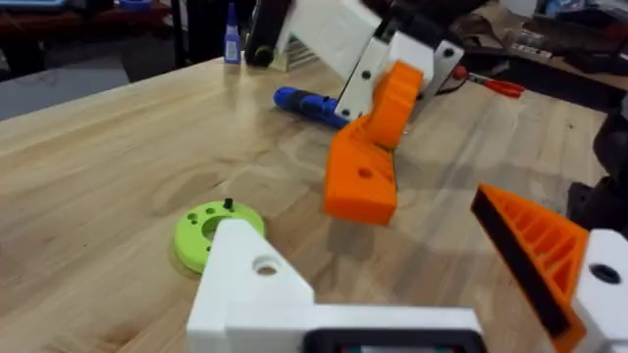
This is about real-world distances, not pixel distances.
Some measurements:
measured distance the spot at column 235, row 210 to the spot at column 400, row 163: 26.5 cm
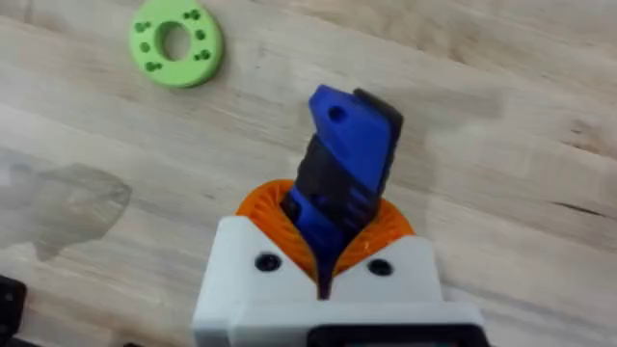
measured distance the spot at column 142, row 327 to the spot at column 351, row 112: 38.6 cm
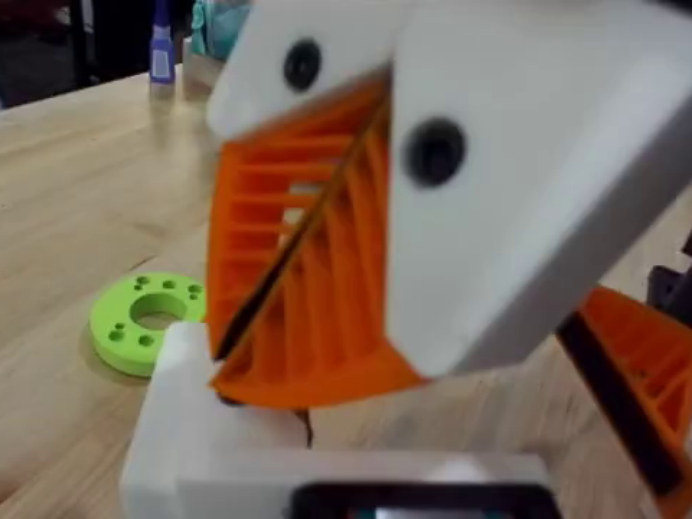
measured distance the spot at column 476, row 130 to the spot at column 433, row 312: 3.0 cm
